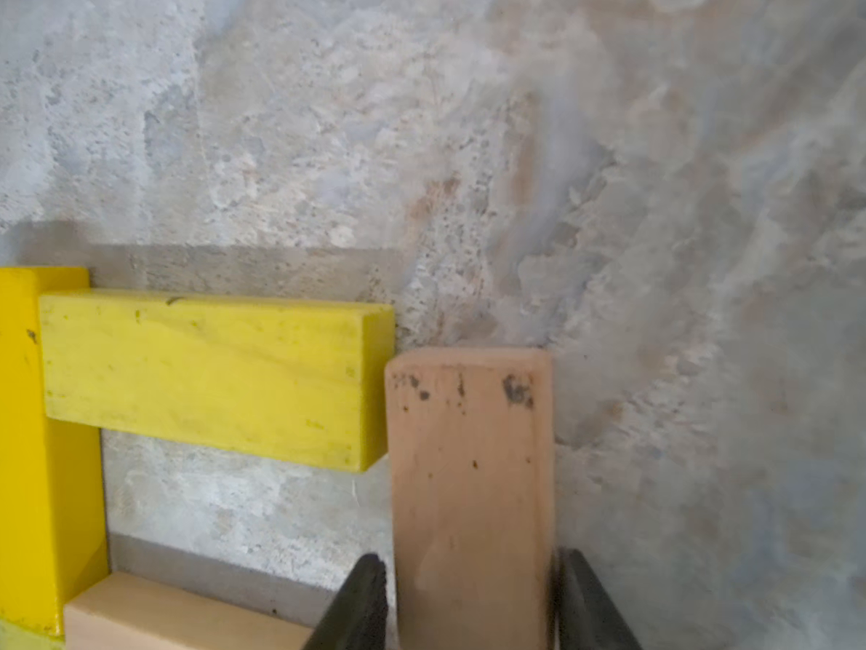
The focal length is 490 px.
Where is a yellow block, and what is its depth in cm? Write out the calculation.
Position in the image: (249, 375)
Endpoints: (210, 445), (218, 296)
Span in the image = √((218 − 210)² + (445 − 296)²) = 149 px
Physical span ≈ 3.0 cm
Depth = focal length × physical span / span in the image = 490 × 3.0 / 149 = 9.9 cm
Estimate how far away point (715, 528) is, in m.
0.088
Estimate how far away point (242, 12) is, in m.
0.110
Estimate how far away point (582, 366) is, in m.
0.093
